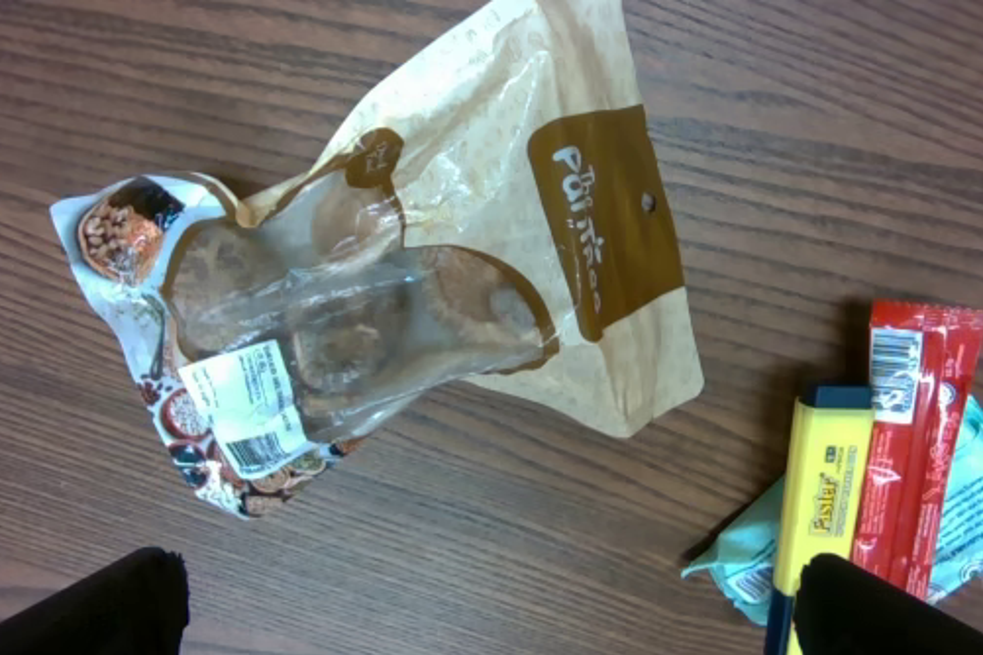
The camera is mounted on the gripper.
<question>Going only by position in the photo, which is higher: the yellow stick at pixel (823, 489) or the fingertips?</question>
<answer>The yellow stick at pixel (823, 489) is higher in the photo.</answer>
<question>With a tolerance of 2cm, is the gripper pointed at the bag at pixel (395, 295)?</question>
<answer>No.</answer>
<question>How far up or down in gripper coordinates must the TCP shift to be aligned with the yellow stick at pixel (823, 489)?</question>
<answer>You'd move 6.6cm down.</answer>
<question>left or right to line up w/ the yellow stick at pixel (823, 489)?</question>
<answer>I'd say right.</answer>
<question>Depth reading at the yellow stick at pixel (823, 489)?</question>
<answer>Around 22.3cm.</answer>
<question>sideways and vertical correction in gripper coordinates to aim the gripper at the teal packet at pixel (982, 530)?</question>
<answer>It's 17.5cm right and 8.2cm down.</answer>
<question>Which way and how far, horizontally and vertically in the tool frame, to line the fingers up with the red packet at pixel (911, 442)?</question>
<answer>Move 14.4cm right and 4.9cm down.</answer>
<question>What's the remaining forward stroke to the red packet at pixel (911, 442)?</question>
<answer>11.6cm.</answer>
